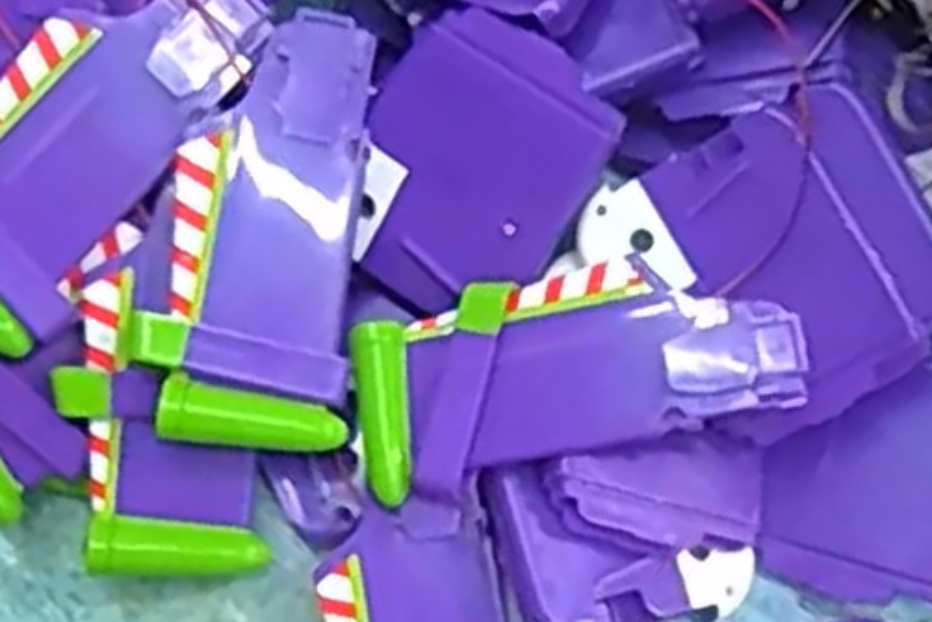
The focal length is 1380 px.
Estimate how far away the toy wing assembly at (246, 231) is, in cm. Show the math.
Opposite edges: (302, 10), (271, 450)
Actual size ~ 9.2 cm
Apparent size = sqrt((302 - 271)**2 + (450 - 10)**2) = 441 px
Depth = focal length * actual size / apparent size = 1380 * 9.2 / 441 = 28.8 cm
